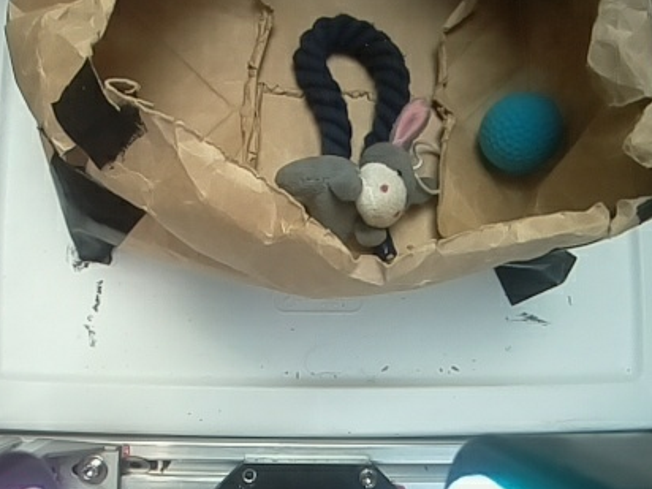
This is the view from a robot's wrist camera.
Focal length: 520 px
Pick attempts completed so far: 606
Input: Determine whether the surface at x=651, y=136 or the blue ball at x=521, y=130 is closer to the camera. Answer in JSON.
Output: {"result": "surface at x=651, y=136"}
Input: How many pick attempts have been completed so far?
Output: A total of 606 pick attempts have been completed so far.
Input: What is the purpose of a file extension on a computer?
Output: A file extension indicates the format of a file and helps the system choose a program to open it.
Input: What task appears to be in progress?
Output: Possibly picking or sorting toys.
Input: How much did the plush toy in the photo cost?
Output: The price of the plush toy cannot be determined from the photo.
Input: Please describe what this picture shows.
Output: The picture shows a crumpled brown paper container on a white surface, holding a grey plush toy with a pink ear, a dark rope loop and a textured blue ball.
